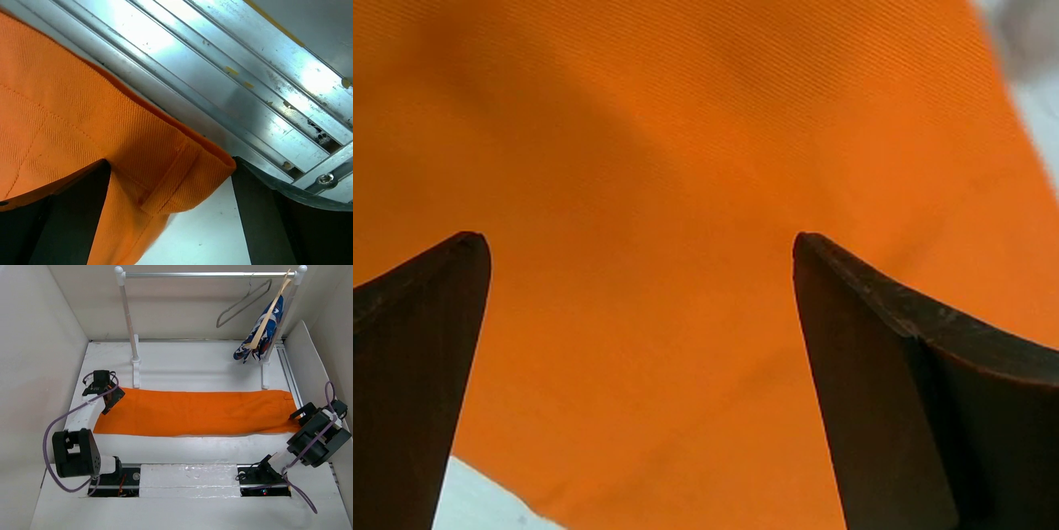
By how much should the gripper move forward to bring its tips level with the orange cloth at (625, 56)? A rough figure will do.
7 centimeters

